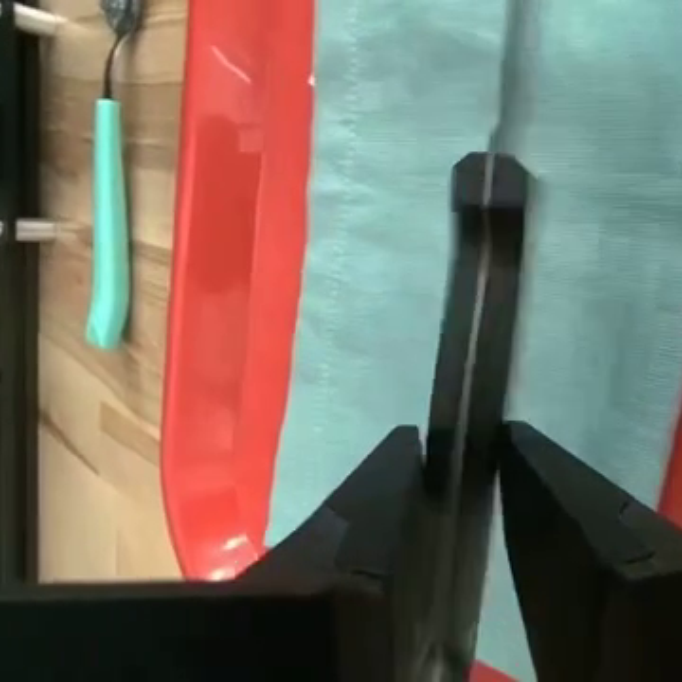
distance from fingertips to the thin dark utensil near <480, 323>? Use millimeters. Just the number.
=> 26
